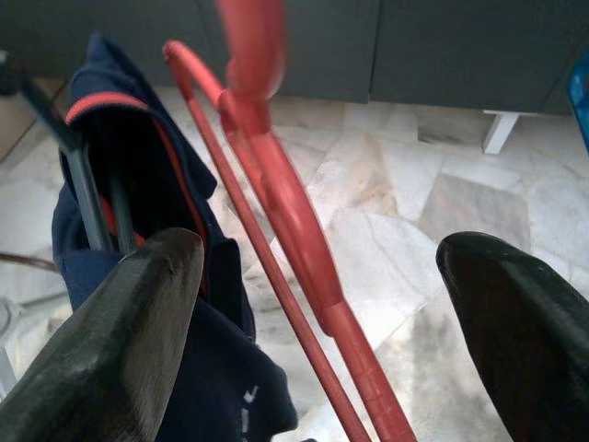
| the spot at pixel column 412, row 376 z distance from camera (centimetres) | 76.4 |
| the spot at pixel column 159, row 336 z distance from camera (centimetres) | 6.9 |
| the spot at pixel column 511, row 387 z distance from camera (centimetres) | 7.2 |
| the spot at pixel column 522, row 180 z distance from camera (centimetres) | 96.3 |
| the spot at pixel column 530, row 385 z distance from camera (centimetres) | 6.7 |
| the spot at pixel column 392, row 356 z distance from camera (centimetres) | 78.6 |
